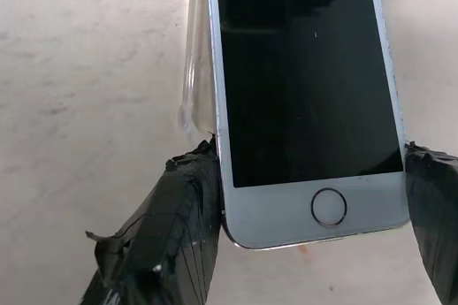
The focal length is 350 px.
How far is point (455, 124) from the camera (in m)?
0.144
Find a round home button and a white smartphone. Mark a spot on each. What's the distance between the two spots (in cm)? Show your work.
Round home button: pixel (329, 208), depth ~ 9.5 cm
White smartphone: pixel (287, 172), depth ~ 9.4 cm
Difference across the image ~ 1.5 cm
Depth difference = 9.5 - 9.4 = 0.1 cm
Distance = sqrt(difference across the image**2 + depth difference**2) = sqrt(1.5**2 + 0.1**2) = 1.5 cm
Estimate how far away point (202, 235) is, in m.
0.076
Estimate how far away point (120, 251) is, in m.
0.060
